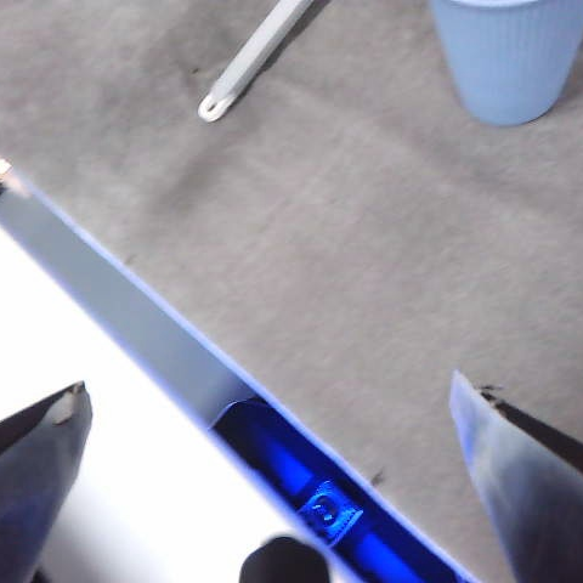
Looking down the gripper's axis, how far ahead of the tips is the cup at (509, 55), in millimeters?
161 millimeters or so.
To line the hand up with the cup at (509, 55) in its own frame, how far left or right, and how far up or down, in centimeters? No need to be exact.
Move 11 centimeters to the right and 8 centimeters up.
